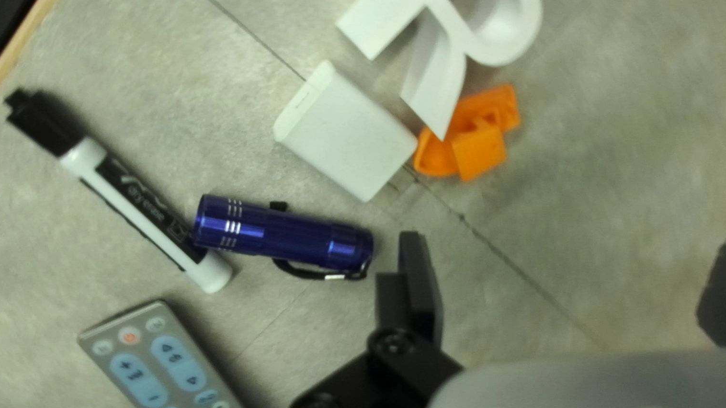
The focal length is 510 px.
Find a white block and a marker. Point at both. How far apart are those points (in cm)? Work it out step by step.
White block: pixel (345, 131), depth ≈ 22.1 cm
Marker: pixel (130, 201), depth ≈ 22.3 cm
Gap across the image ≈ 9.8 cm
Depth gap = 22.3 − 22.1 = 0.2 cm
Straight-line distance = √(gap across the image² + depth gap²) = √(9.8² + 0.2²) = 9.8 cm
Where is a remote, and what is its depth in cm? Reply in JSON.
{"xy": [183, 387], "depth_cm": 28.0}
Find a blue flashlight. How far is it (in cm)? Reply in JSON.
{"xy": [284, 235], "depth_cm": 24.3}
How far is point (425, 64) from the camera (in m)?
0.215
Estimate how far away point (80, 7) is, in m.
0.196
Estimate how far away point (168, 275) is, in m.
0.267
